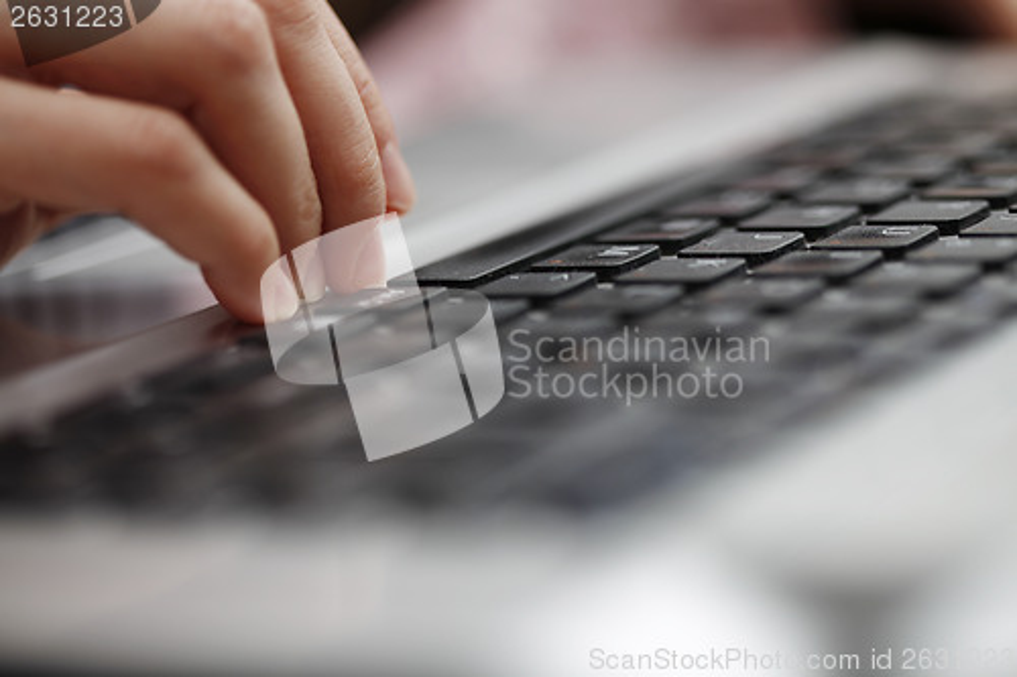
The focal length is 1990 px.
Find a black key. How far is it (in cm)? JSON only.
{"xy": [853, 314], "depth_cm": 24.8}
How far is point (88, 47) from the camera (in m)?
0.284
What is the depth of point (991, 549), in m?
0.194
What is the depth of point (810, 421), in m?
0.216
